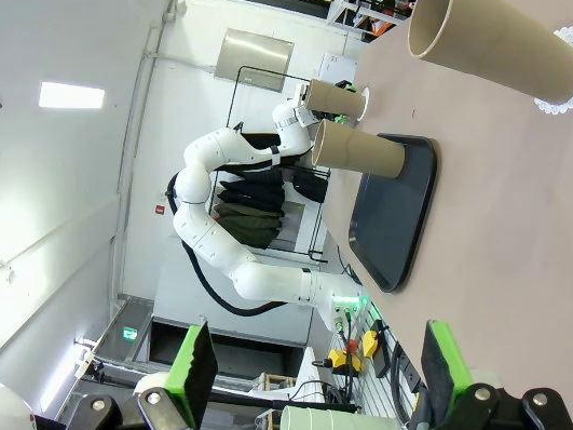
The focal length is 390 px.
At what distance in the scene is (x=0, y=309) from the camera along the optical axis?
2131mm

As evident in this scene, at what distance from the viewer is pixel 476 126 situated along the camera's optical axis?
1.522 ft

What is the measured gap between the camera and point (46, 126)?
2.413m

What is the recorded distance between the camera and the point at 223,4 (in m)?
4.008

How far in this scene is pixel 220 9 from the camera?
13.171ft

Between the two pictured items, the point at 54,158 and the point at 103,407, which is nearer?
the point at 103,407

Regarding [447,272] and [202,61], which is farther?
[202,61]

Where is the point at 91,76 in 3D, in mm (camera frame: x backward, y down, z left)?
(-2836, -1147, 1630)

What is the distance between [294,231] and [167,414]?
4.583 meters

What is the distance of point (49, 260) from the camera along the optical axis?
2.793 metres

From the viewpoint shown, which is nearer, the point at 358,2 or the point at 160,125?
the point at 358,2

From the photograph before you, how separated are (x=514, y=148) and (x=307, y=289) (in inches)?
32.78

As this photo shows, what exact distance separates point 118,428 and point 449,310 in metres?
0.443

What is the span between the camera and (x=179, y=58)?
4096 millimetres

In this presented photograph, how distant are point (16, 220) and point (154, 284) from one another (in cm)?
253.4

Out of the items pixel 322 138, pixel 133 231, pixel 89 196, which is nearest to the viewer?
pixel 322 138

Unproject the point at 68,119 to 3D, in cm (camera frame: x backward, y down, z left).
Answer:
(-268.2, -74.8, 171.3)

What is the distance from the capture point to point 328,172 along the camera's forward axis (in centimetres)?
440.5

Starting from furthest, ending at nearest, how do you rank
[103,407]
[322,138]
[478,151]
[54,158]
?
[54,158], [322,138], [478,151], [103,407]

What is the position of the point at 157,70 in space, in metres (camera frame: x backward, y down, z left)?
(-4.101, -1.636, 1.488)

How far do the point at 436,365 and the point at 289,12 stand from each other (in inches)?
181.83

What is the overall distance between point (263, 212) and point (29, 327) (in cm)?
268.7

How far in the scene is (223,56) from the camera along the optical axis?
412.8 cm
